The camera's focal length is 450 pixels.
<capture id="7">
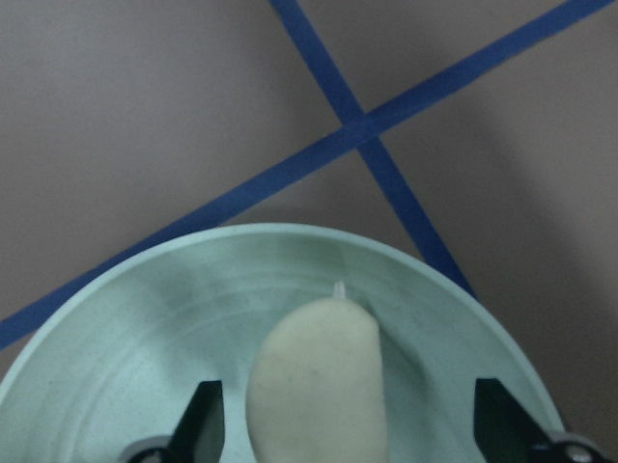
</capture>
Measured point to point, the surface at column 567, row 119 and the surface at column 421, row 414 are 13 centimeters apart.
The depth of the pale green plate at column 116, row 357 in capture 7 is 16 centimeters.
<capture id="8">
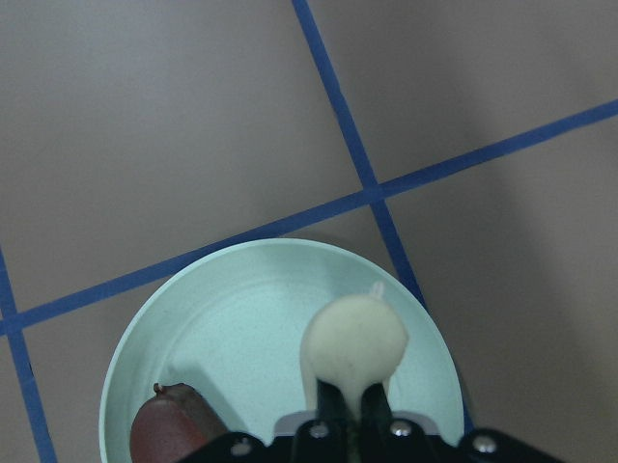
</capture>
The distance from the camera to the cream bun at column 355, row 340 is 14 centimeters.
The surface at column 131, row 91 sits 30 centimeters from the camera.
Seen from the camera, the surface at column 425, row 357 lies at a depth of 26 centimeters.
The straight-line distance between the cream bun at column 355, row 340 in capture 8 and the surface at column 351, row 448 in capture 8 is 3 centimeters.
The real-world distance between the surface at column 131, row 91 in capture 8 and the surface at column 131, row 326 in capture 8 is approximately 16 centimeters.
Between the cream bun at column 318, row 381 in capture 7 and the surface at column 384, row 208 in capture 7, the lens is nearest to the cream bun at column 318, row 381 in capture 7.
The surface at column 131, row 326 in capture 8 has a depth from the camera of 25 centimeters.
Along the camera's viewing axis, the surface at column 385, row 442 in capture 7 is 13 centimeters out.
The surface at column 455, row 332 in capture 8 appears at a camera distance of 27 centimeters.
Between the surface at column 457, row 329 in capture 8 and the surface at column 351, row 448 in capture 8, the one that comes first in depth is the surface at column 351, row 448 in capture 8.
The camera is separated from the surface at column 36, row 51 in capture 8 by 30 centimeters.
